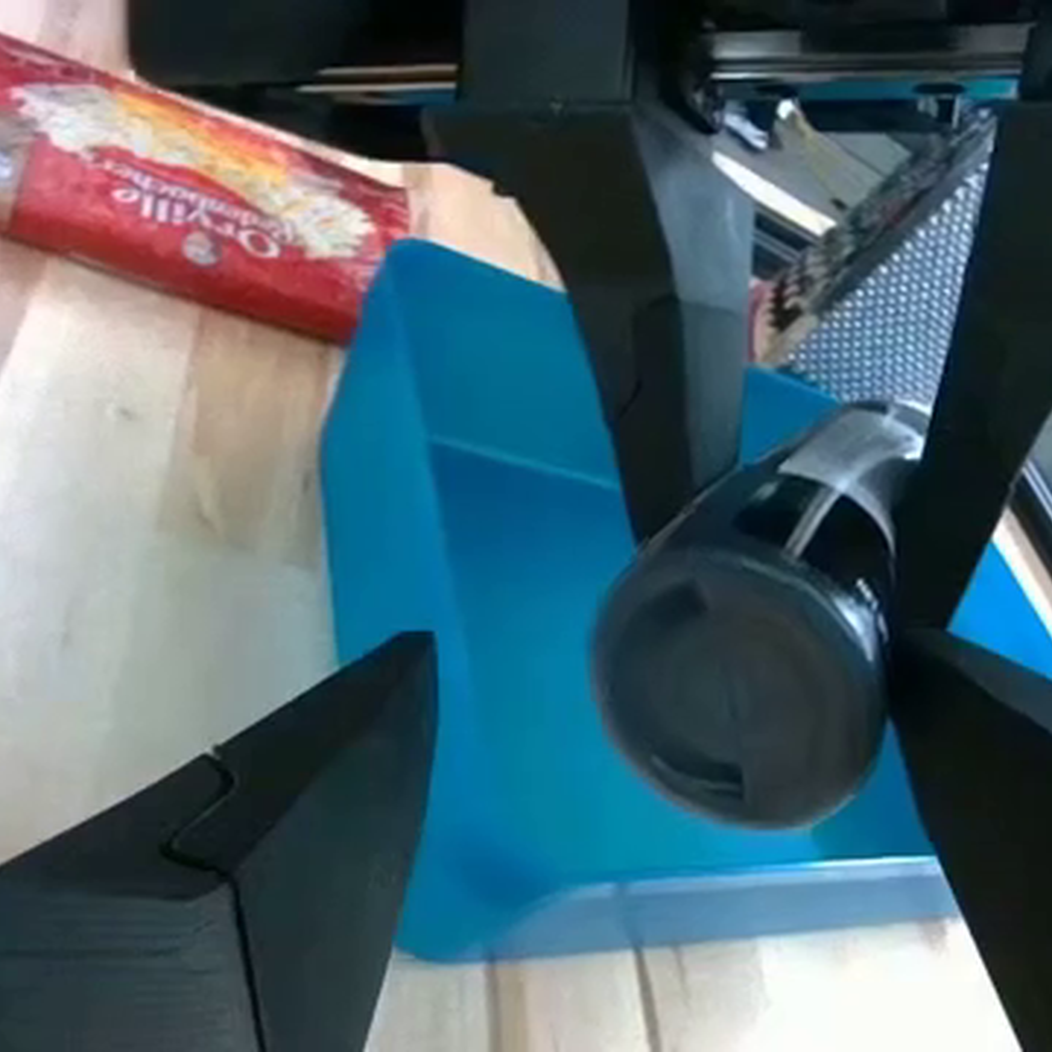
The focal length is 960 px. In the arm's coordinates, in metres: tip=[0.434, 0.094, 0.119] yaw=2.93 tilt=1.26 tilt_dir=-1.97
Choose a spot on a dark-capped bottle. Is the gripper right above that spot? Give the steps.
Dark-capped bottle: at (746, 670)
Spot straight below the gripper: (691, 683)
Offset right in the picture ~ 0.001 m
Offset up in the picture ~ -0.004 m
Picture right, in the arm's axes = (cos(yaw), sin(yaw)) = (cos(2.93), sin(2.93)) = (-0.978, 0.210)
Picture up, in the arm's axes = (-sin(yaw), cos(yaw)) = (-0.210, -0.978)
Move = offset right * picture right + offset up * picture up = 0.001 * (-0.978, 0.210) + (-0.004) * (-0.210, -0.978) = (0.000, 0.004) m
Target = tip + move = (0.434, 0.094) + (0.000, 0.004) = (0.434, 0.098) m
Distance to move = sqrt(0.000**2 + 0.004**2) = 0.004 m
Lined up (within 0.02 m)? 0.004 < 0.02, so yes
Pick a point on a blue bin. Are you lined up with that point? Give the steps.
Blue bin: at (433, 527)
Spot straight below the gripper: (691, 683)
Offset right in the picture ~ -0.016 m
Offset up in the picture ~ 0.076 m
Picture right, in the arm's axes = (cos(yaw), sin(yaw)) = (cos(2.93), sin(2.93)) = (-0.978, 0.210)
Picture up, in the arm's axes = (-sin(yaw), cos(yaw)) = (-0.210, -0.978)
Move = offset right * picture right + offset up * picture up = -0.016 * (-0.978, 0.210) + 0.076 * (-0.210, -0.978) = (0.000, -0.078) m
Target = tip + move = (0.434, 0.094) + (0.000, -0.078) = (0.434, 0.016) m
Distance to move = sqrt(0.000**2 + (-0.078)**2) = 0.078 m
Lined up (within 0.02 m)? 0.078 >= 0.02, so no
